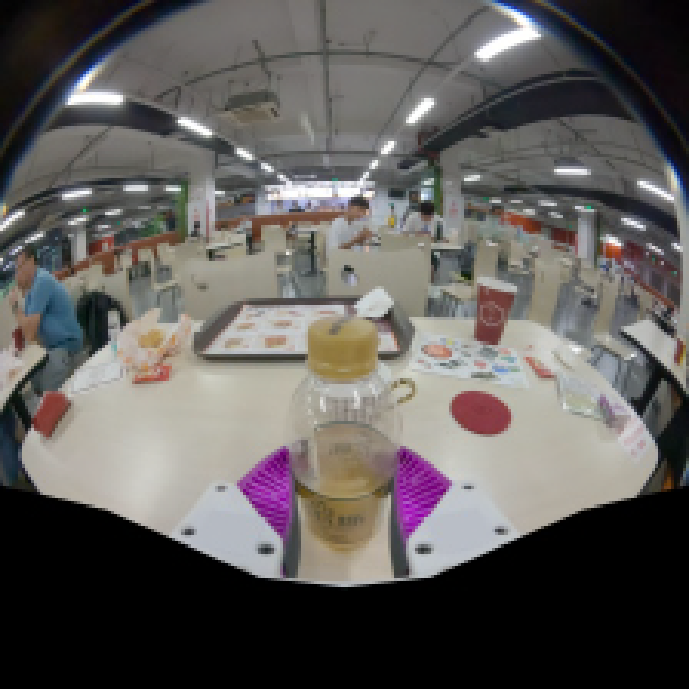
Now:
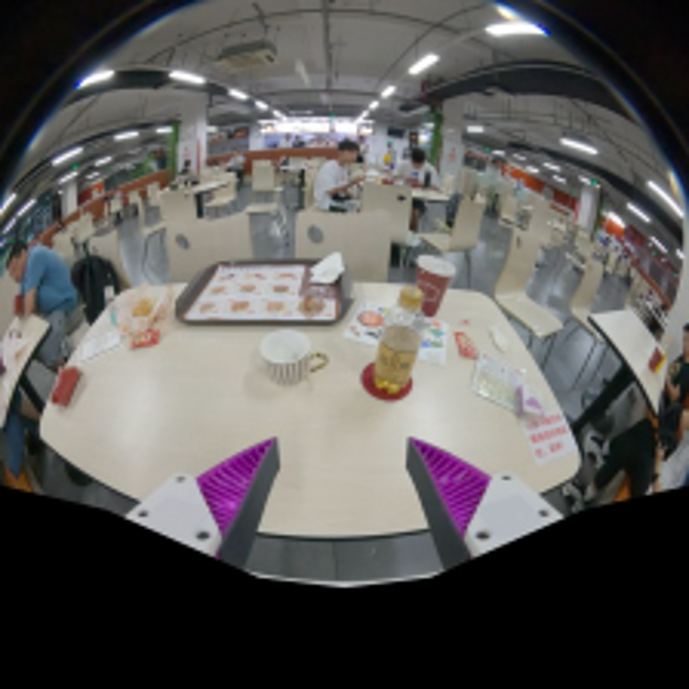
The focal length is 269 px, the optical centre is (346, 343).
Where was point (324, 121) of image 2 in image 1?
[327, 186]
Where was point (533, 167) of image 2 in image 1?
[530, 209]
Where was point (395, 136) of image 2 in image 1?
[396, 198]
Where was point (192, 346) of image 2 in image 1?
[215, 383]
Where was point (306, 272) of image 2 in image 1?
[347, 309]
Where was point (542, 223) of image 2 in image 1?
[551, 260]
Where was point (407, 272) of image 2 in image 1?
hidden
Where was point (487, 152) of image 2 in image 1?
[485, 202]
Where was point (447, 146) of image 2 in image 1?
[448, 200]
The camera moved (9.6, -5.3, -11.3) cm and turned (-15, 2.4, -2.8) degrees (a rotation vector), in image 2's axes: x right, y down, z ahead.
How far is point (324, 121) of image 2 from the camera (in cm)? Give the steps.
In image 1: (327, 186)
Lens distortion: too large to triangulate
Estimated depth ≈ 529.9 cm
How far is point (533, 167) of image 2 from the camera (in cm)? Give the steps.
In image 1: (530, 209)
Lens distortion: too large to triangulate
Estimated depth ≈ 484.8 cm
